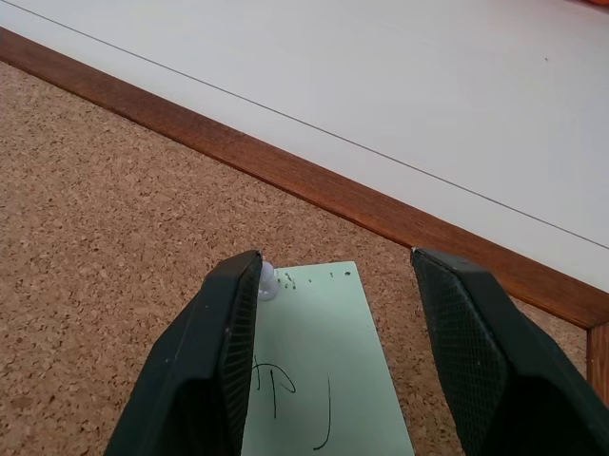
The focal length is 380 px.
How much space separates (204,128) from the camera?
15.2 cm

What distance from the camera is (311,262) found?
0.123m

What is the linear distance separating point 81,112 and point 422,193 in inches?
5.79

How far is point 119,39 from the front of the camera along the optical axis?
20.5 cm

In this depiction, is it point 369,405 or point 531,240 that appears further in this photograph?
point 531,240

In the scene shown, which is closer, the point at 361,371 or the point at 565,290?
the point at 361,371

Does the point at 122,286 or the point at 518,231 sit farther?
the point at 518,231

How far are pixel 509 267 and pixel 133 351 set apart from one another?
12.2cm

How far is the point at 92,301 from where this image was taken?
10.6 centimetres

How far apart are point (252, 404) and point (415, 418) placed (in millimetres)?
43

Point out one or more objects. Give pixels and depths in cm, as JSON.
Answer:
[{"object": "pale green note", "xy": [320, 381], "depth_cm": 10.0}, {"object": "whitish pushpin", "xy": [267, 282], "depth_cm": 11.3}]

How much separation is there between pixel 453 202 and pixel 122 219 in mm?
132

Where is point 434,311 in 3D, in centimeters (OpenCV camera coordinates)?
(3.5, 2.1, 9.6)

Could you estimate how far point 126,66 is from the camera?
0.630ft

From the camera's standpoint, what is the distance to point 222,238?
124 mm

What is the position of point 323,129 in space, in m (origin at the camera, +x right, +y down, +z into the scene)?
(0.011, -0.048, 0.182)

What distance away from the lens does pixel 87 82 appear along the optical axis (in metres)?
0.161

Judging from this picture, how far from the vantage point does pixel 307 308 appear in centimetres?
11.3
